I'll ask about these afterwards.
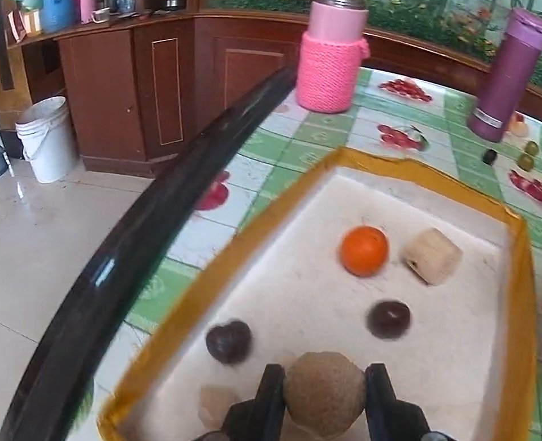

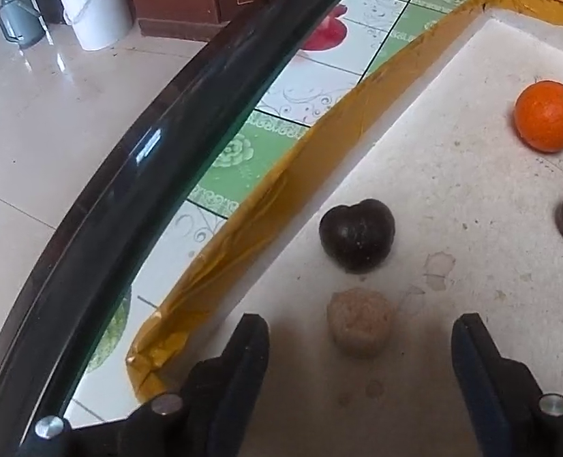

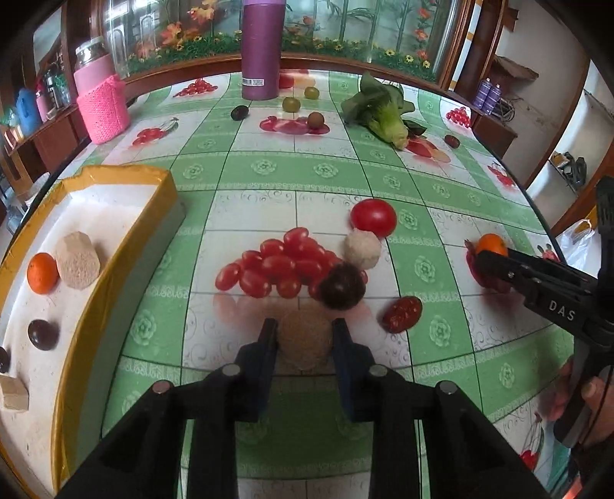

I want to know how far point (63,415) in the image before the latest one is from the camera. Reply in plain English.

The camera sees point (63,415) in the image before the latest one at a depth of 13.3 centimetres.

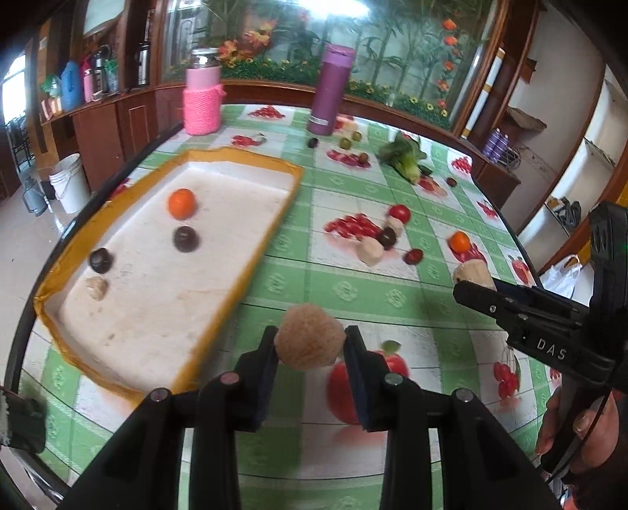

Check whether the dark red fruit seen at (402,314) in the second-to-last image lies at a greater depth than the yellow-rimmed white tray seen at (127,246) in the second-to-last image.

Yes.

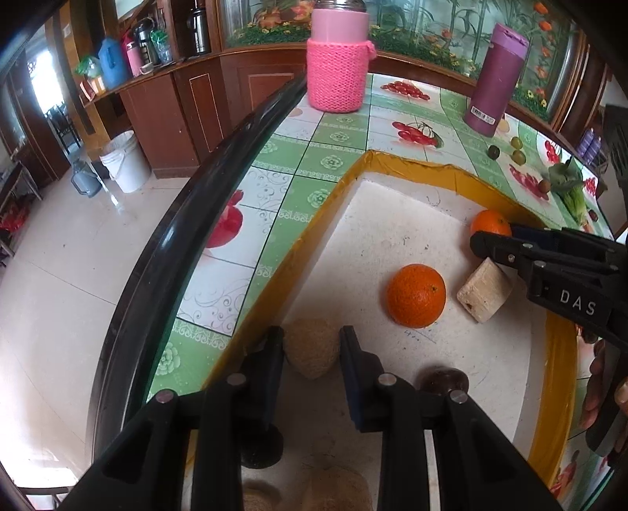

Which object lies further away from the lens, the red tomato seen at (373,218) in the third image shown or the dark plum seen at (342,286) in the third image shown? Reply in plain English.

Of the red tomato seen at (373,218) in the third image shown and the dark plum seen at (342,286) in the third image shown, the one with the larger depth is the red tomato.

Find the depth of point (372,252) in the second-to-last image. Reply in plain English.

The photo places point (372,252) in the second-to-last image at a depth of 25.6 centimetres.

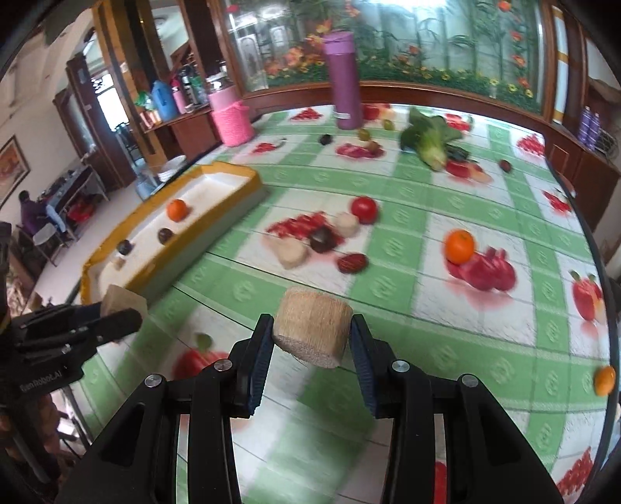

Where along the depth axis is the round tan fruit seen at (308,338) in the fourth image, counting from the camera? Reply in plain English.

Relative to the camera, the round tan fruit seen at (308,338) in the fourth image sits at a depth of 9.9 centimetres.

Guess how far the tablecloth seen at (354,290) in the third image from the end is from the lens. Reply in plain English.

The camera's distance to the tablecloth seen at (354,290) in the third image from the end comes out to 23.8 centimetres.

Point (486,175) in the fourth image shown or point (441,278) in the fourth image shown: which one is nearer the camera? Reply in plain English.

The nearer to the camera, of point (486,175) in the fourth image shown and point (441,278) in the fourth image shown, is point (441,278) in the fourth image shown.

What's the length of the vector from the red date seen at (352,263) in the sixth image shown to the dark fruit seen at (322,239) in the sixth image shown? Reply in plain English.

Measured point to point, the red date seen at (352,263) in the sixth image shown and the dark fruit seen at (322,239) in the sixth image shown are 3.9 centimetres apart.

